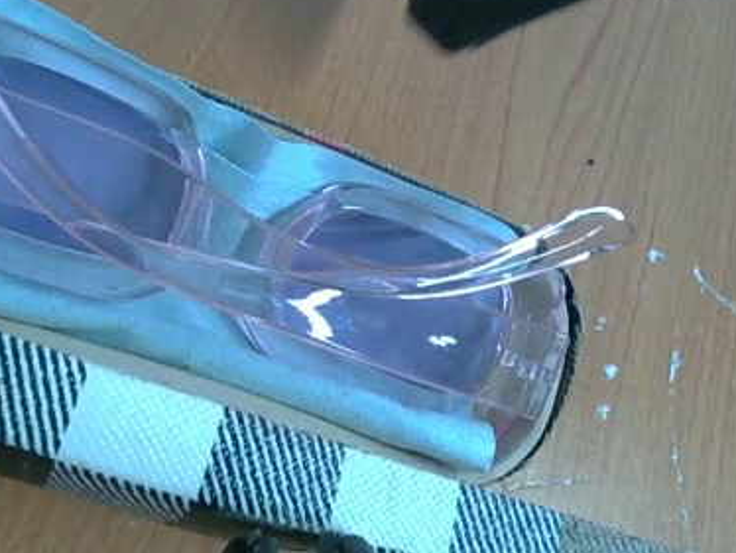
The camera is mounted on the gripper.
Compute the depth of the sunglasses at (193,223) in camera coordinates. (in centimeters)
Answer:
~13.2 centimeters
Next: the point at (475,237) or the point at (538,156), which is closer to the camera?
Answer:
The point at (475,237)
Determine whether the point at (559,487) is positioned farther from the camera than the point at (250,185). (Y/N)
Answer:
Y
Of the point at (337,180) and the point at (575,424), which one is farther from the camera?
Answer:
The point at (575,424)
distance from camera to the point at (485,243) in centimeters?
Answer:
~15.1 centimeters
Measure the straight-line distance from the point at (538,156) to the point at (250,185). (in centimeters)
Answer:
~12.3 centimeters
